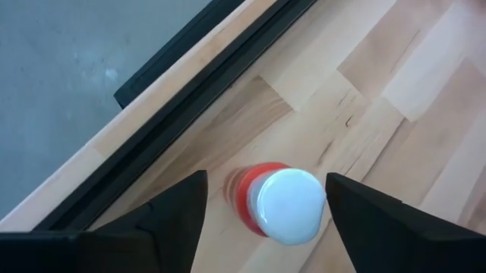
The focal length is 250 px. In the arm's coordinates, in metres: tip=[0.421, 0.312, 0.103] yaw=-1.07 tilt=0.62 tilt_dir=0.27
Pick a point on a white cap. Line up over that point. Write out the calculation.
White cap: at (281, 206)
Going straight down, the gripper lands at: (267, 181)
Offset right in the picture ≈ -0.001 m
Offset up in the picture ≈ -0.011 m
Picture right, in the arm's axes = (cos(yaw), sin(yaw)) = (cos(-1.07), sin(-1.07)) = (0.480, -0.877)
Picture up, in the arm's axes = (-sin(yaw), cos(yaw)) = (0.877, 0.480)
Move = offset right × picture right + offset up × picture up = -0.001 × (0.480, -0.877) + (-0.011) × (0.877, 0.480) = (-0.010, -0.004) m
Goal = tip + move = (0.421, 0.312) + (-0.010, -0.004) = (0.411, 0.308) m
Distance to move = √((-0.010)² + (-0.004)²) = 0.011 m
Already lined up (within 0.02 m)? 0.011 < 0.02, so yes
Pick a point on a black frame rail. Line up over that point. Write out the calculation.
Black frame rail: at (190, 114)
Going straight down, the gripper lands at: (267, 181)
Offset right in the picture ≈ -0.040 m
Offset up in the picture ≈ 0.050 m
Picture right, in the arm's axes = (cos(yaw), sin(yaw)) = (cos(-1.07), sin(-1.07)) = (0.480, -0.877)
Picture up, in the arm's axes = (-sin(yaw), cos(yaw)) = (0.877, 0.480)
Move = offset right × picture right + offset up × picture up = -0.040 × (0.480, -0.877) + 0.050 × (0.877, 0.480) = (0.025, 0.059) m
Goal = tip + move = (0.421, 0.312) + (0.025, 0.059) = (0.446, 0.371) m
Distance to move = √(0.025² + 0.059²) = 0.064 m
Already lined up (within 0.02 m)? 0.064 ≥ 0.02, so no
